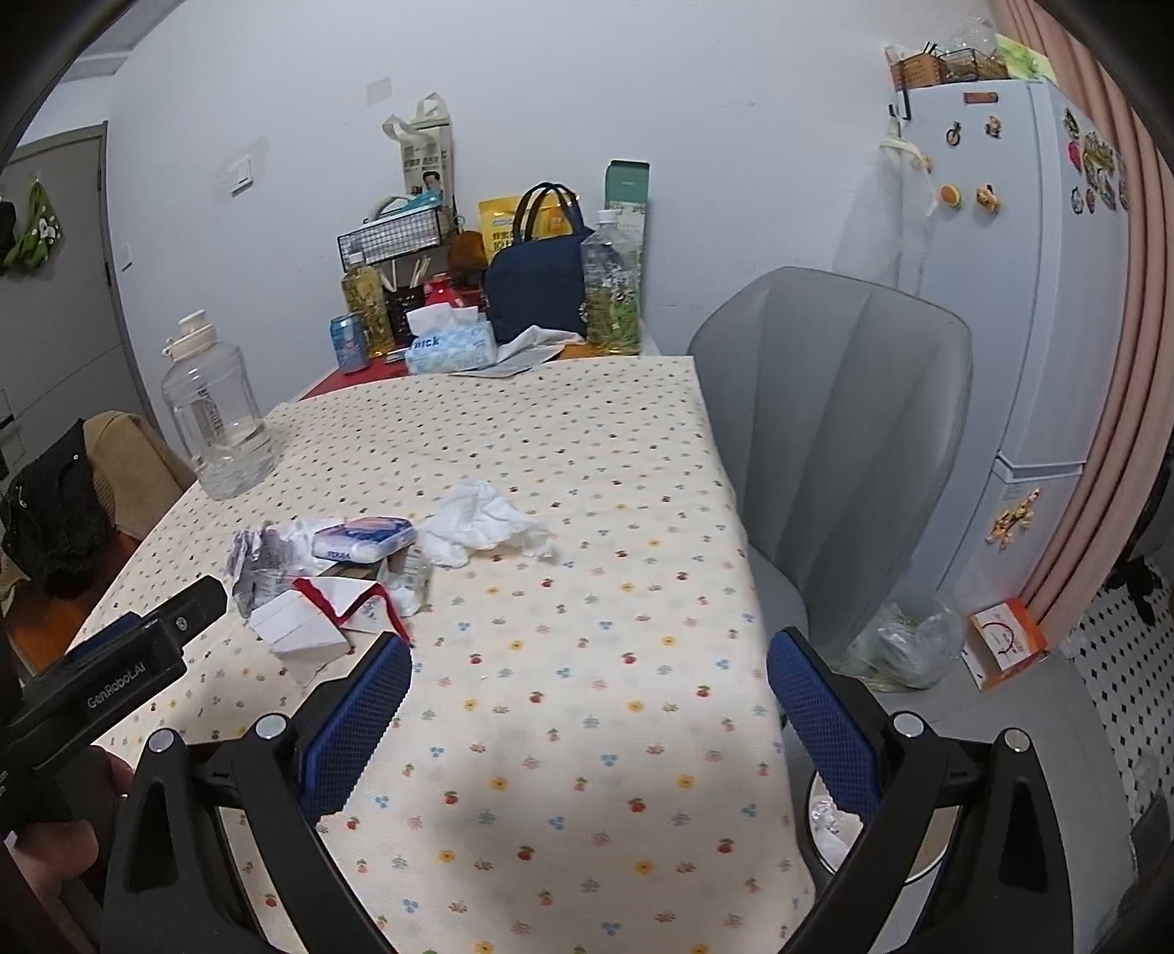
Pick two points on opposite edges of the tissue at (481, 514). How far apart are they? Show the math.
Real span ≈ 4.9 cm
Endpoints: (478, 481), (486, 552)
Span in the image = √((486 - 478)² + (552 - 481)²) = 71 px
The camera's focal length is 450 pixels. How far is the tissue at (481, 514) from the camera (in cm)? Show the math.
Depth = focal length · real span / span in the image = 450 · 4.9 / 71 = 31.1 cm
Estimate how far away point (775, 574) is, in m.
0.681
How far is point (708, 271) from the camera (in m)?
0.966
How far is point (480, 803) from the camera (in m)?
0.177
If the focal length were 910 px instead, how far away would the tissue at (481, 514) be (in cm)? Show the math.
Depth = focal length · real span / span in the image = 910 · 4.9 / 71 = 62.8 cm
